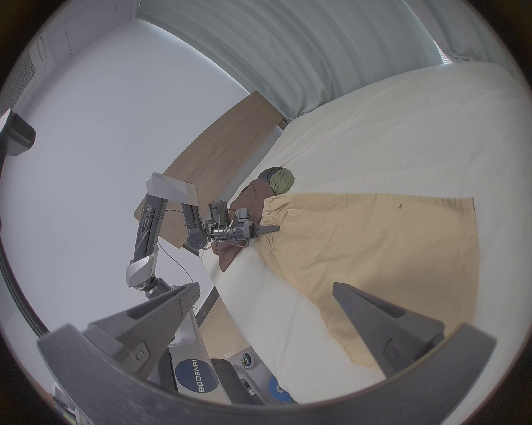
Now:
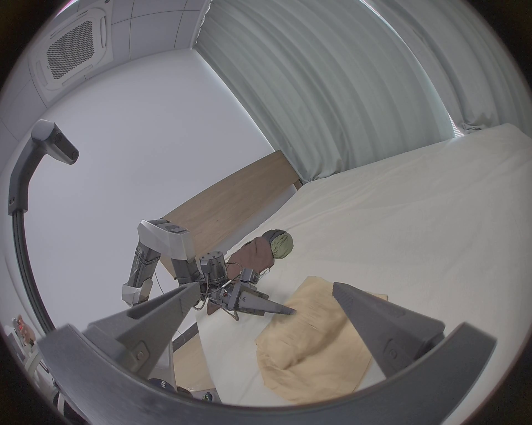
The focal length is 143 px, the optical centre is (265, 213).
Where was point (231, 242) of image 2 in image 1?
[227, 194]
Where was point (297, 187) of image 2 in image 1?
[282, 127]
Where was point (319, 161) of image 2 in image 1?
[302, 95]
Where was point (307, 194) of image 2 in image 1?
[296, 129]
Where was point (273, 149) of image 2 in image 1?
[248, 92]
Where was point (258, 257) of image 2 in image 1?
[259, 199]
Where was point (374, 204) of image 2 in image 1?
[372, 121]
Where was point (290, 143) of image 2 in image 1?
[266, 81]
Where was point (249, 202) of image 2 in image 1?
[236, 151]
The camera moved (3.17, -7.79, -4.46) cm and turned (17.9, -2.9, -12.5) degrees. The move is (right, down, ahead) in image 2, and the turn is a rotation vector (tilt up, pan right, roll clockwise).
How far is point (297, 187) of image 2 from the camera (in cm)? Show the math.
Same point in image 1: (282, 127)
Lens distortion: too large to triangulate
Depth ≈ 154.4 cm
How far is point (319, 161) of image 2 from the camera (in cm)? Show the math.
Same point in image 1: (302, 95)
Lens distortion: too large to triangulate
Depth ≈ 127.8 cm
